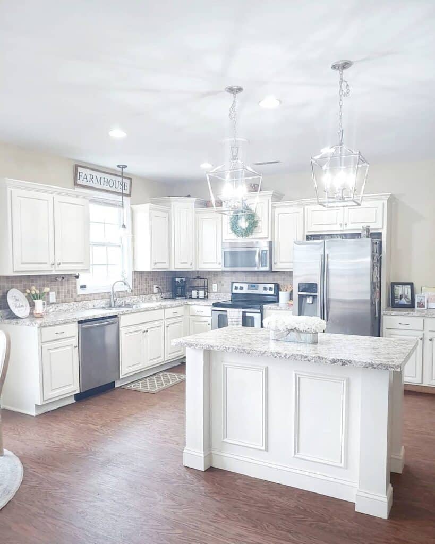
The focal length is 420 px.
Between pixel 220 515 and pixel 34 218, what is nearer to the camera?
pixel 220 515

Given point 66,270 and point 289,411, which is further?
point 66,270

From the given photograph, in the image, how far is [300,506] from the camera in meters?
2.49

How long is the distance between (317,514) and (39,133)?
12.6 ft

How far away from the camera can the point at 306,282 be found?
16.1 feet

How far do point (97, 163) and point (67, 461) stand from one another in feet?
11.4

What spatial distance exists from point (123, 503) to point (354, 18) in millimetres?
2980

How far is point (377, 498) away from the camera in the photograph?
2.38 metres

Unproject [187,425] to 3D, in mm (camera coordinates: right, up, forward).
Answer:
(-212, -1093, 2980)

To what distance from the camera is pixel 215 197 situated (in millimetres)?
6555

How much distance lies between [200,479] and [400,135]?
11.6 feet

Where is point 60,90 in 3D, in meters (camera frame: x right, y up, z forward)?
(-1.12, 1.29, 2.98)

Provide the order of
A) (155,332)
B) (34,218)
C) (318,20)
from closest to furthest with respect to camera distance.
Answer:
1. (318,20)
2. (34,218)
3. (155,332)

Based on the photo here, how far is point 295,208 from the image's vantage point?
5.45m

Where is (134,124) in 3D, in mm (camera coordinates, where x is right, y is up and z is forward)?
(-743, 1314, 3723)

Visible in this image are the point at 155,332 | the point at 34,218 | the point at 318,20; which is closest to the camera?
the point at 318,20

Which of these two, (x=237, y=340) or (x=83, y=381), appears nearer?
(x=237, y=340)

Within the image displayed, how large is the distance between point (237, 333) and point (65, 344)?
192 cm

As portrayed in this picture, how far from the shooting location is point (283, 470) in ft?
9.02

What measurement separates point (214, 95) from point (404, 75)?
1.30 m

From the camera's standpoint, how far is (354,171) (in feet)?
7.26

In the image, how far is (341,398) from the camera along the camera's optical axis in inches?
99.7

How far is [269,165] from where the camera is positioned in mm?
5355
